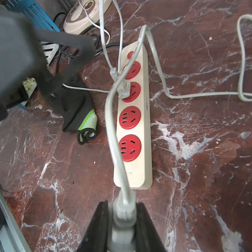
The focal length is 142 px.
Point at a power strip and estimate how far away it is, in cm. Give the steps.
Pixel: (146, 122)
Edge pixels: (116, 118), (150, 117)
Span in pixels = sqrt((150 - 116)^2 + (118 - 117)^2) = 34 px
True span: about 5.2 cm
Distance = focal length * true span / span in pixels = 142 * 5.2 / 34 = 21.7 cm
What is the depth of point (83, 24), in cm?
46.1
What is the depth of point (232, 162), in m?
0.160
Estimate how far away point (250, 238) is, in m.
0.133
